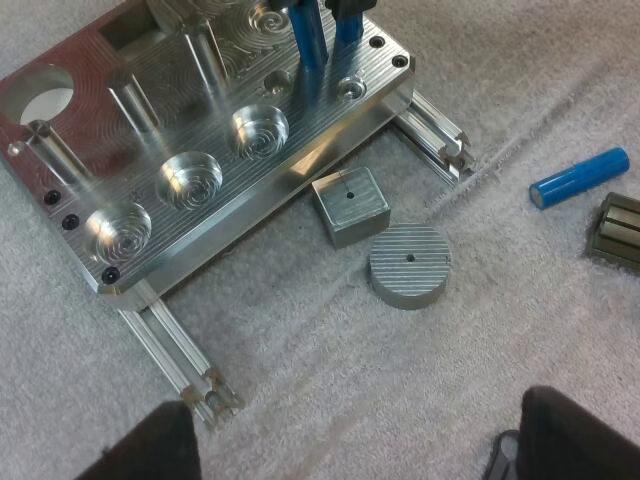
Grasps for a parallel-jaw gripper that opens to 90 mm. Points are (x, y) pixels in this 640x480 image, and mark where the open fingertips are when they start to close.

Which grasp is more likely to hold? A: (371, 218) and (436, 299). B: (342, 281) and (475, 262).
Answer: B

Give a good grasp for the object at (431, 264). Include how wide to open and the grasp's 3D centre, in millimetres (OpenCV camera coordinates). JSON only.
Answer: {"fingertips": [[353, 265], [464, 278]], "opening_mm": 71, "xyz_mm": [49, 13, 392]}

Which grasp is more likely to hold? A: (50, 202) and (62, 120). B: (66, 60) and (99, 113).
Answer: A

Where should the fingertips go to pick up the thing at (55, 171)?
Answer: [[34, 181], [88, 140]]

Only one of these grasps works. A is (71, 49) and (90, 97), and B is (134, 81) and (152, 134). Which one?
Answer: B

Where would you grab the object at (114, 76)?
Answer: [[108, 124], [165, 94]]

